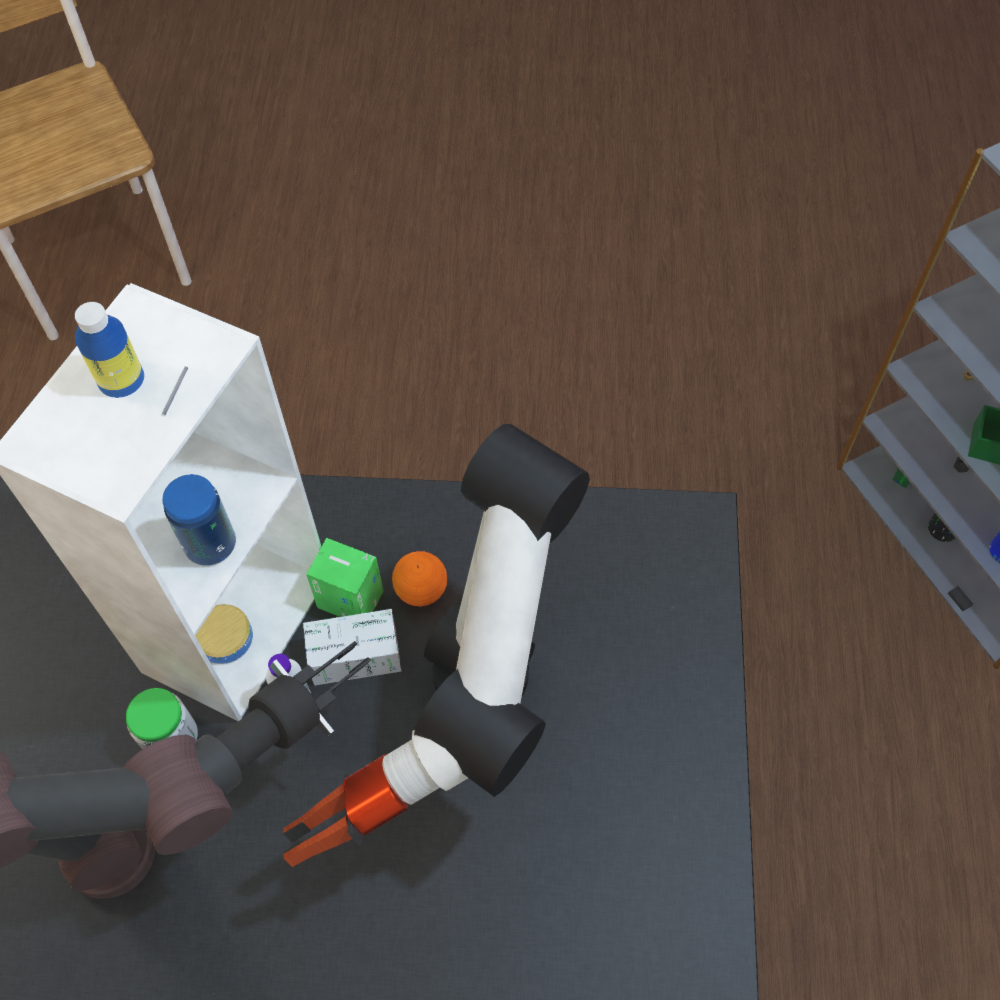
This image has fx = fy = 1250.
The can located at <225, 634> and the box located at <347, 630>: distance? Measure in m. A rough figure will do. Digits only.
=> 0.2
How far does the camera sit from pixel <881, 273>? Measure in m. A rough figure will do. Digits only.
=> 3.4
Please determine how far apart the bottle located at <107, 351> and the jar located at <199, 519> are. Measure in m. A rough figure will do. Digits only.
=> 0.3
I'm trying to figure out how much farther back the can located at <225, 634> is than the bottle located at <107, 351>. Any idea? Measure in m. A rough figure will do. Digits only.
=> 0.6
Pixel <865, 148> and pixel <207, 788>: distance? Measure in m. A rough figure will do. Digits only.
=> 2.9
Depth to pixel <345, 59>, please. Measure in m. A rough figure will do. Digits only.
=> 3.8
